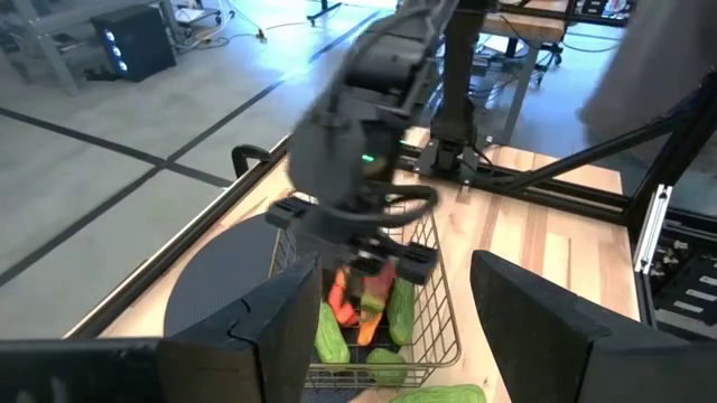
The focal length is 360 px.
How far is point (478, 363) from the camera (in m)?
0.496
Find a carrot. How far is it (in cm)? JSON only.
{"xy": [366, 326], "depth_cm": 49.4}
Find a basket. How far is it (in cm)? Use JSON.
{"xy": [431, 353], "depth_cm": 50.7}
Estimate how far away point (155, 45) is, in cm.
318.0
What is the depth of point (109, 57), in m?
3.018
